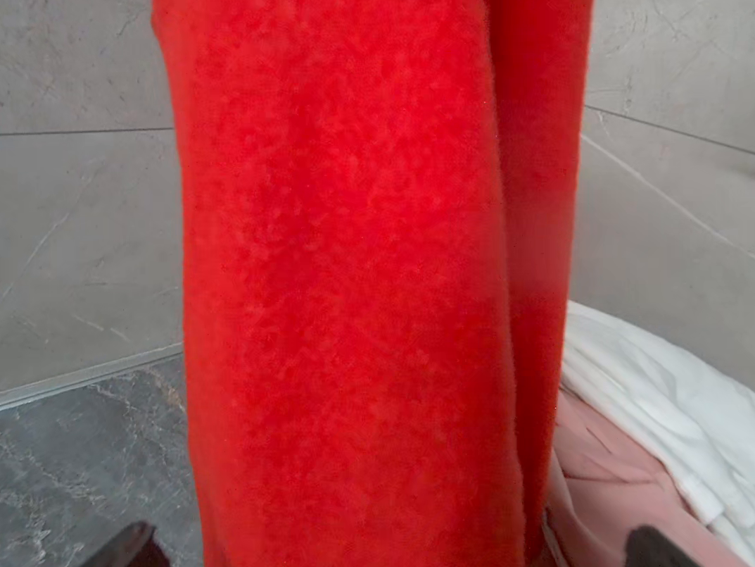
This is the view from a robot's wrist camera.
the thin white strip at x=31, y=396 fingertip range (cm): 42.3
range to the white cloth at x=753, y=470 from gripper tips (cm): 37.1
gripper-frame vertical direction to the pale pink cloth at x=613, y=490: down
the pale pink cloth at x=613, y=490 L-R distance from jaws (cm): right: 11.2
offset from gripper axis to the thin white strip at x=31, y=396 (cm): left: 29.6, down: 17.2
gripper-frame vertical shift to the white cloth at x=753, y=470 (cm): down: 18.5
